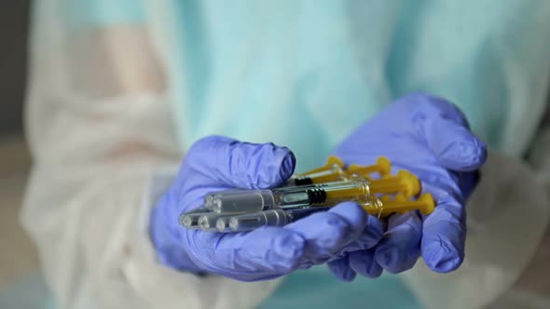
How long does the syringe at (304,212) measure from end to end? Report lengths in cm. 12.1cm
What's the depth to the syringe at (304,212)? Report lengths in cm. 50.7cm
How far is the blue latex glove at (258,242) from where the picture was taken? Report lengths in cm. 47.1cm
